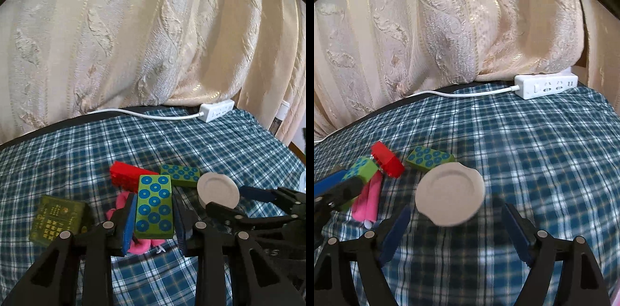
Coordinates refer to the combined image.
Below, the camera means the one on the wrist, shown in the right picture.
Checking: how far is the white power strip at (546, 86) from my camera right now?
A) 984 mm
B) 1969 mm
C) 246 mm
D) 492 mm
C
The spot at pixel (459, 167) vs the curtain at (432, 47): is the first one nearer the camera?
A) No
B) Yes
B
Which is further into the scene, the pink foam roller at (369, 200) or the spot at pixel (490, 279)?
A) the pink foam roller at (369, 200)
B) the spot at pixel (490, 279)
A
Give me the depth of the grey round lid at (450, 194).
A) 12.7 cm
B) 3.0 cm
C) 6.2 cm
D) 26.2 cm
A
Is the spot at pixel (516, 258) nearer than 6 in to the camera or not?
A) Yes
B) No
A
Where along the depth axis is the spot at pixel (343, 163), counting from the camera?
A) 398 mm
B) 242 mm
B
